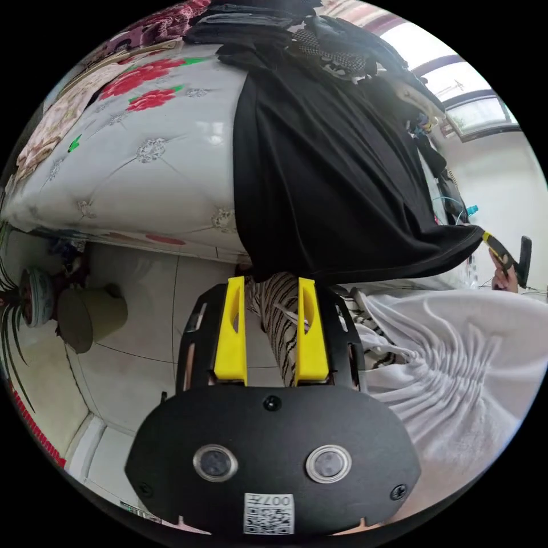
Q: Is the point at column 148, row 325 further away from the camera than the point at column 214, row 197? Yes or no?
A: yes
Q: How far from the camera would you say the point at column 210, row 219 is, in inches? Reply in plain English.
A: Its depth is about 6.2 inches.
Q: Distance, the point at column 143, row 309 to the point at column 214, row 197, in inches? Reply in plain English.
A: Roughly 38.6 inches in a straight line.
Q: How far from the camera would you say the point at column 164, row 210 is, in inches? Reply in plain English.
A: 5.5 inches.
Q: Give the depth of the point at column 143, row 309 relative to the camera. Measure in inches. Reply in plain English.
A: It's 29.6 inches away.
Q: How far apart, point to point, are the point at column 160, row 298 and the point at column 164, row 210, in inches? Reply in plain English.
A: It comes to 34.5 inches.
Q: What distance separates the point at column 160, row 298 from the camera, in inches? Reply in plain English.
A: Looks like 31.3 inches.
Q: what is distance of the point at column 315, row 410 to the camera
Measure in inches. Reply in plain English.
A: Depth: 1.7 inches.
